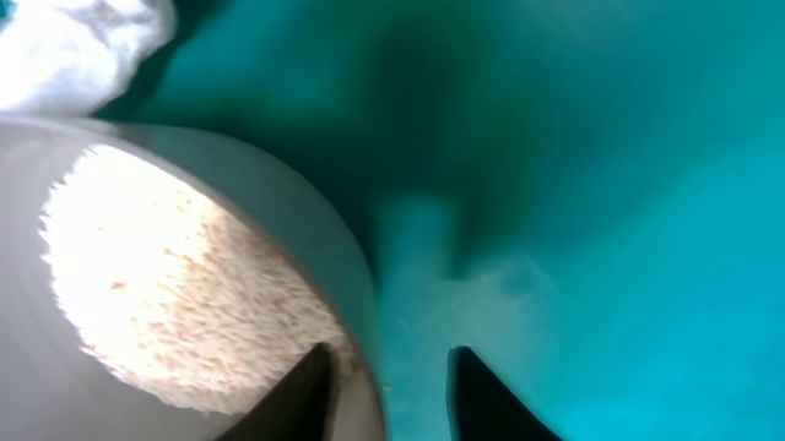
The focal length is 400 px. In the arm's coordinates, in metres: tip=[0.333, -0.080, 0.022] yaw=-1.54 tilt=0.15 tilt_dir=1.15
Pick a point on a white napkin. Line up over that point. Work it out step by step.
White napkin: at (77, 43)
Spot straight below the gripper: (403, 300)
Offset right in the image ≈ -0.068 m
Offset up in the image ≈ 0.070 m
Image right, in the arm's axes = (cos(yaw), sin(yaw)) = (cos(-1.54), sin(-1.54)) = (0.031, -1.000)
Image up, in the arm's axes = (-sin(yaw), cos(yaw)) = (1.000, 0.031)
Move = offset right × image right + offset up × image up = -0.068 × (0.031, -1.000) + 0.070 × (1.000, 0.031) = (0.068, 0.070) m
New position = tip + move = (0.333, -0.080) + (0.068, 0.070) = (0.401, -0.010) m
Distance to move = √(0.068² + 0.070²) = 0.098 m
Lined up before the move (within 0.02 m)? 0.098 ≥ 0.02, so no
